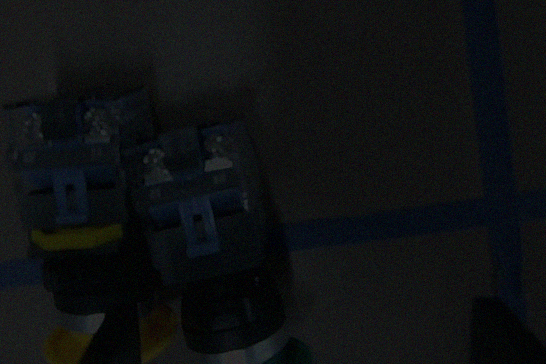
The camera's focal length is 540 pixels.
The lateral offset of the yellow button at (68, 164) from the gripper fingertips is 2.4 in left.
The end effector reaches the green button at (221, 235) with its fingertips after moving 0.9 in left, 1.1 in up and 0.5 in back.
